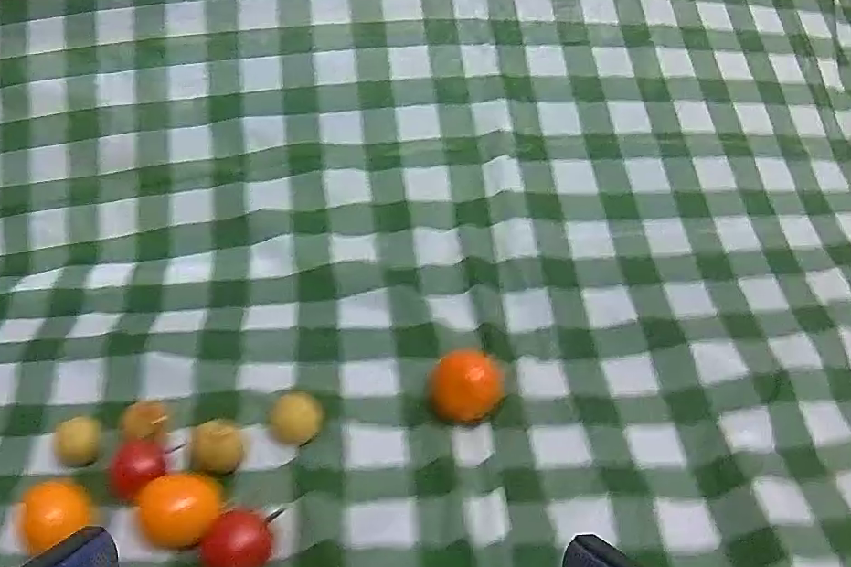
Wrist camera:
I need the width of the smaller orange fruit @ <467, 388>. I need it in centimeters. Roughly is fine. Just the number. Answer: 4
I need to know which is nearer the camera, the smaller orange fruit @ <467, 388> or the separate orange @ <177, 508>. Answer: separate orange
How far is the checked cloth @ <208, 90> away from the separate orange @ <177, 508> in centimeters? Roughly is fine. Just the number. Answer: 36
